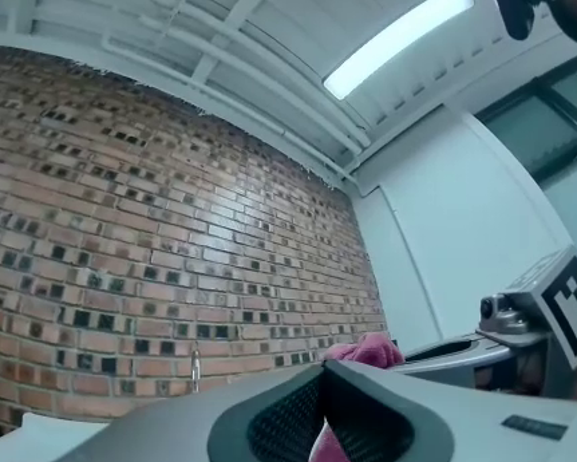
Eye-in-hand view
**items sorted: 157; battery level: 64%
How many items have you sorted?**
I have sorted 157 items.

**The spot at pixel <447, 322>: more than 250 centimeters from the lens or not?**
No

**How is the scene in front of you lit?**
A bright white light fixture on the ceiling is lit overhead.

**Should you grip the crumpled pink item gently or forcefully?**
Gently

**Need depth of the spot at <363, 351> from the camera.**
13 centimeters

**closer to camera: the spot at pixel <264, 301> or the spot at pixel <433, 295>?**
The spot at pixel <264, 301>

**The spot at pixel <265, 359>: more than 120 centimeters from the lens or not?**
No

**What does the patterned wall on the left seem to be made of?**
Brick

